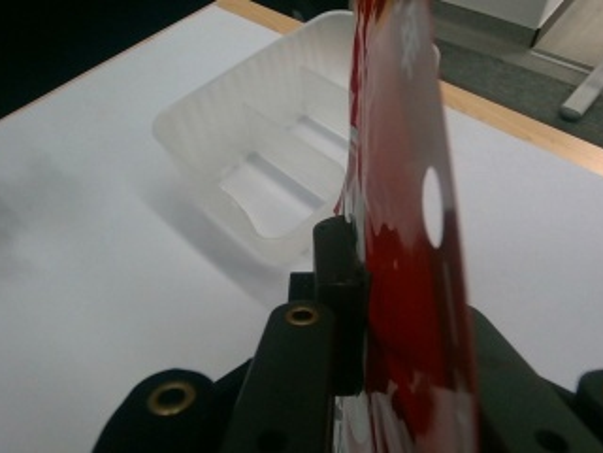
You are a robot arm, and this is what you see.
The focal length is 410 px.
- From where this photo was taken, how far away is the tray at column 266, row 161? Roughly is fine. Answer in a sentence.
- It's 419 mm away.
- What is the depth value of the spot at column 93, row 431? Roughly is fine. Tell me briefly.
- 290 mm.
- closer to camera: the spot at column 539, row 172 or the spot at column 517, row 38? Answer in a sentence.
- I'd say the spot at column 539, row 172.
